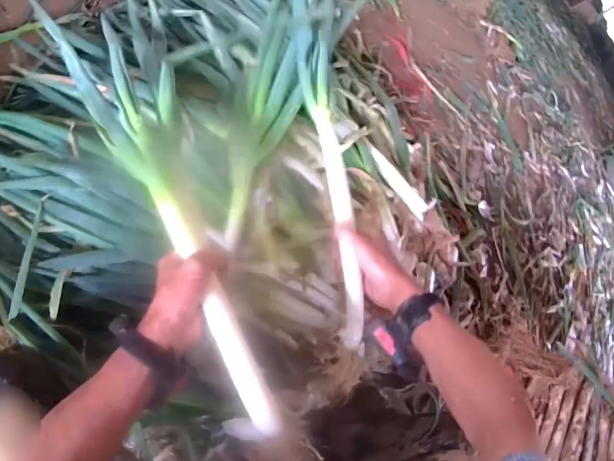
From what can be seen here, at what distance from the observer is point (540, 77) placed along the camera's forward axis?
223.0 cm

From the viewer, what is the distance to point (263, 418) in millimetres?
359

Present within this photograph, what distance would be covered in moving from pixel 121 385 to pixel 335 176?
422 mm

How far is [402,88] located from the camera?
4.387 feet

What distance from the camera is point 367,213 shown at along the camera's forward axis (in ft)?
2.634

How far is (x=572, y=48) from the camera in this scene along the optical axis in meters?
3.096

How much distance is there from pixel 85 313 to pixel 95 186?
0.811 feet

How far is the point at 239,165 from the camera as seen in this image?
730 mm

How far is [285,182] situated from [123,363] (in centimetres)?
49.4

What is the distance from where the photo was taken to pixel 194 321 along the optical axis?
1.271ft

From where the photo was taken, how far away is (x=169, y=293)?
371mm

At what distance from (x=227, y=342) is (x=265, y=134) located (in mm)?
459

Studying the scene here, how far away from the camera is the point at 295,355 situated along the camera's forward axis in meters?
0.790

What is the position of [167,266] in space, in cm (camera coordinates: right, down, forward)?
(-14.5, 3.9, 40.3)

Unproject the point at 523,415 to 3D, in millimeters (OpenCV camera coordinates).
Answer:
(228, 191, 342)

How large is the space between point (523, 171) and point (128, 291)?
169.8 cm

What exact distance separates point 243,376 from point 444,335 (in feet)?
0.775

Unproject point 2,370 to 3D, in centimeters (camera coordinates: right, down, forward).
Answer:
(-27.5, 13.6, 27.6)
